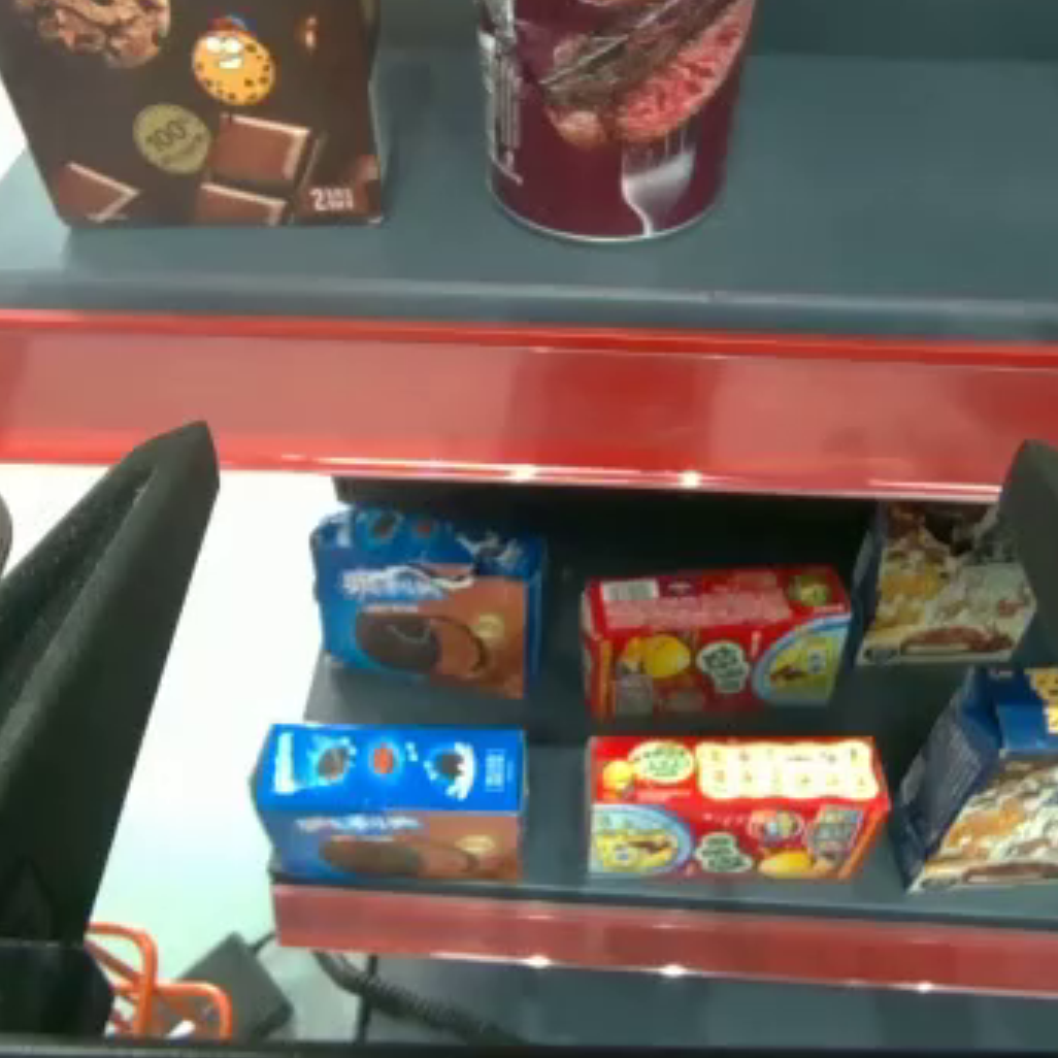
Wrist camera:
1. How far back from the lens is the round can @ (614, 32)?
The camera is 23.0cm from the round can @ (614, 32).
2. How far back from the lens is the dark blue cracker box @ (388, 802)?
The camera is 51.2cm from the dark blue cracker box @ (388, 802).
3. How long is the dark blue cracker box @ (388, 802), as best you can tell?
Roughly 13.6cm at its longest.
